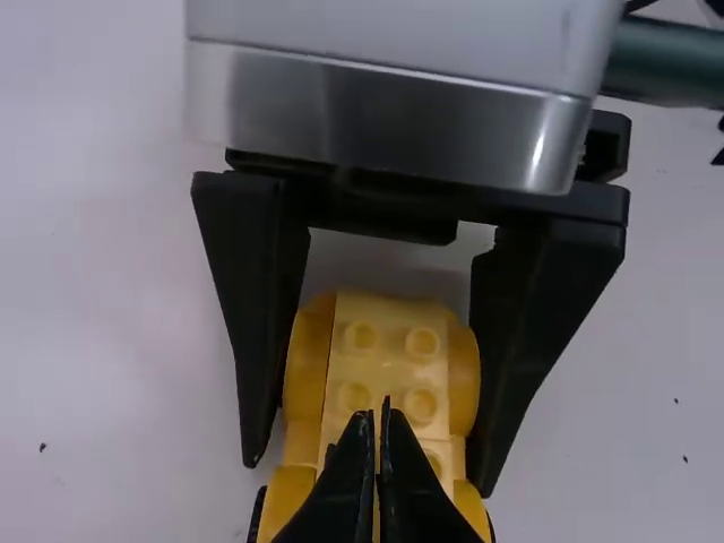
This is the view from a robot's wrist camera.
### How far is pixel x=103, y=268 beyond the small yellow car seen at x=390, y=375 as seen from the camera in m? Digits only.
0.048

### dist pixel x=471, y=458 to the small yellow car seen at x=390, y=375 in m? Digits only.
0.034

### Give an estimate of the distance between pixel x=359, y=450 and pixel x=582, y=292. In m, please. Digits only.
0.062

### What is the distance between the camera and pixel x=249, y=301 in m? Digits only.
0.105

### Pixel x=103, y=268 from pixel x=267, y=335, distance in m? Digits only.
0.093

### Does pixel x=359, y=450 or pixel x=571, y=319 sit farther from the camera?
pixel x=571, y=319

### nearer the camera? pixel x=471, y=458 or pixel x=582, y=292
pixel x=582, y=292

